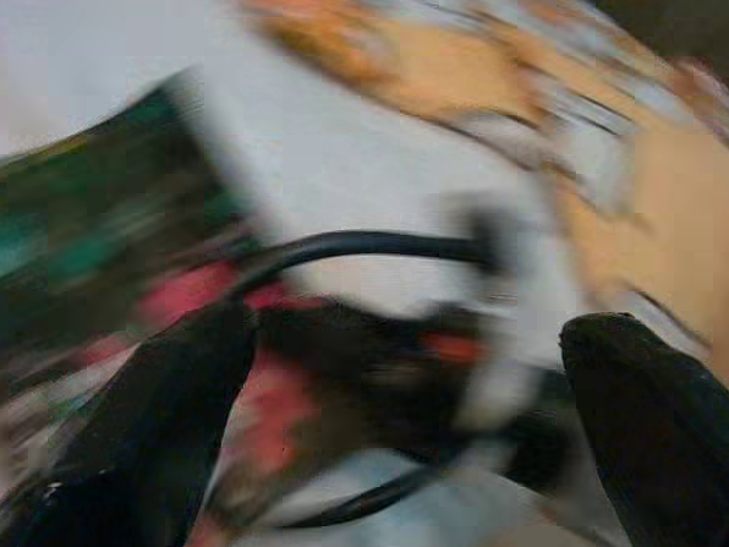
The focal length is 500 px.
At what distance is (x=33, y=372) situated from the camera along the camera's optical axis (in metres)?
0.18

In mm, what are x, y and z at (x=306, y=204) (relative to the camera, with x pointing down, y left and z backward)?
(-44, 37, -325)

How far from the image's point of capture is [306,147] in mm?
365

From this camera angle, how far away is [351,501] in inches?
8.27

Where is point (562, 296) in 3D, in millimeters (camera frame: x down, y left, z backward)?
(18, -150, -381)

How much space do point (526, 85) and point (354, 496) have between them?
1.358 feet

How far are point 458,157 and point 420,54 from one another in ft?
0.36

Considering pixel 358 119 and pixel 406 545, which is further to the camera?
pixel 358 119

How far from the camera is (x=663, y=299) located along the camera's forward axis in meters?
0.44

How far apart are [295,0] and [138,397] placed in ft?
1.48

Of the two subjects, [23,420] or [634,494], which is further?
[23,420]

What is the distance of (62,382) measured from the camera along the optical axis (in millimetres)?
183

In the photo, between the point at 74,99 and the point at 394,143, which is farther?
the point at 394,143

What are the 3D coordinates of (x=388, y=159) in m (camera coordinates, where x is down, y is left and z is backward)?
(-0.089, -0.019, -0.395)

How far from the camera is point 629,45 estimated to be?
32.63 inches

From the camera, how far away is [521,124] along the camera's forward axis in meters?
0.46

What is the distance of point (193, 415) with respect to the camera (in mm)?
73

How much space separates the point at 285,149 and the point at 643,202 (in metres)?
0.34

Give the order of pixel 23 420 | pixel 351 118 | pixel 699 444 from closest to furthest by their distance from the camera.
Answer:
pixel 699 444 < pixel 23 420 < pixel 351 118

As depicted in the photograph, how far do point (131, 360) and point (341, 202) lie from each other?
275 mm

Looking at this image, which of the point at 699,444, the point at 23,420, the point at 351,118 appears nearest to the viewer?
the point at 699,444

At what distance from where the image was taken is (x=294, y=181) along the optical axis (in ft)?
1.10

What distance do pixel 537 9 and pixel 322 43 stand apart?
0.50 metres
